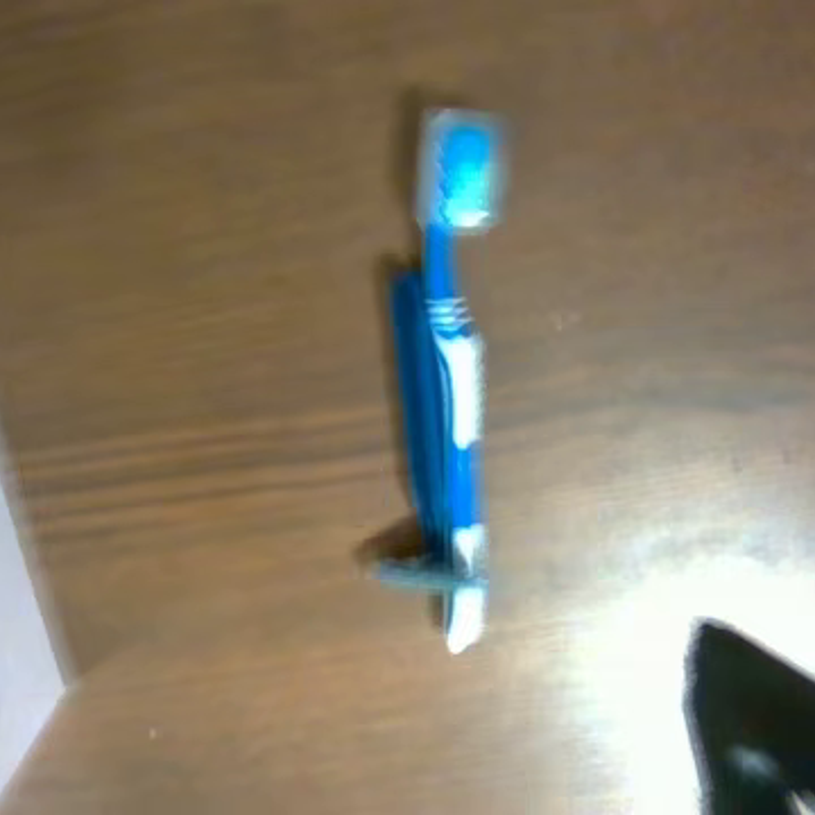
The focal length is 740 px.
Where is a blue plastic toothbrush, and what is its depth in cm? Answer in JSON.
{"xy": [435, 338], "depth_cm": 25.0}
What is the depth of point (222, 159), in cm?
25.3
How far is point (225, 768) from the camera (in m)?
0.301
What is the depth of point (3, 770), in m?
0.240
